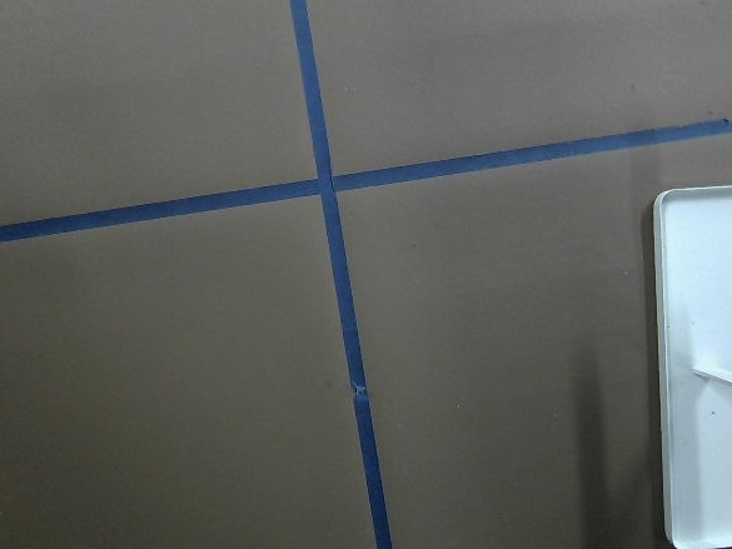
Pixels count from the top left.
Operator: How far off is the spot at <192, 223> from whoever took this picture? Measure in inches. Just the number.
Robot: 14.4
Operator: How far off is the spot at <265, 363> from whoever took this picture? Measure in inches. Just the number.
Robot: 14.6
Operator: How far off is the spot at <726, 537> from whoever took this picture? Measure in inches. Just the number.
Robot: 15.3
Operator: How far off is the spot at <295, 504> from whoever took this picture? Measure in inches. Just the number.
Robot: 14.8
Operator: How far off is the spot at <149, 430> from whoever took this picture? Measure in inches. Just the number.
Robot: 14.6
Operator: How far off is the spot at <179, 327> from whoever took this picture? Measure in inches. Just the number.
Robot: 14.5
